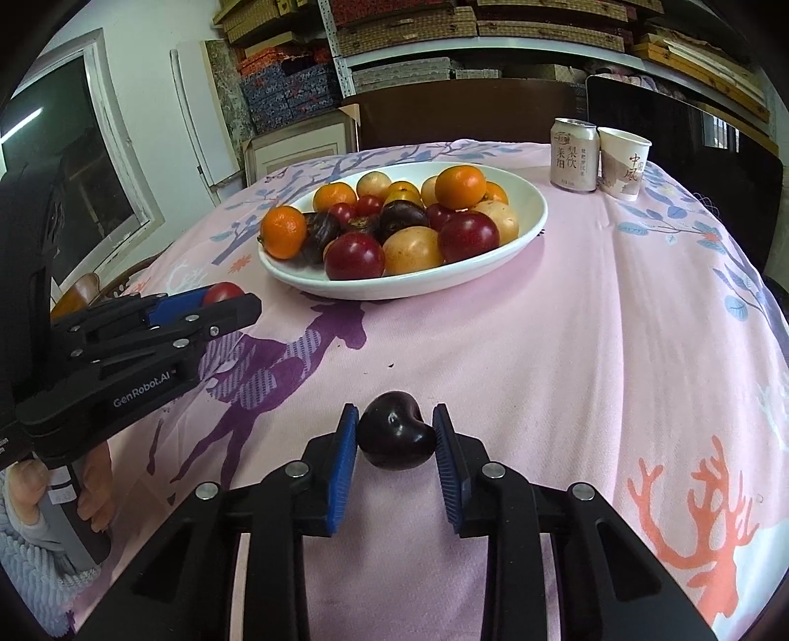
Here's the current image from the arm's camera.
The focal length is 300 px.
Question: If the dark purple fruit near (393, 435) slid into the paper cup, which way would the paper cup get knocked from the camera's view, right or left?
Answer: right

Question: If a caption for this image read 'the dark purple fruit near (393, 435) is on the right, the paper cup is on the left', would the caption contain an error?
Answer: yes

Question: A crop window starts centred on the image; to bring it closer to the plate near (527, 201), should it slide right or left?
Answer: right

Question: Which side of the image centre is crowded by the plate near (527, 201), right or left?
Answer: right

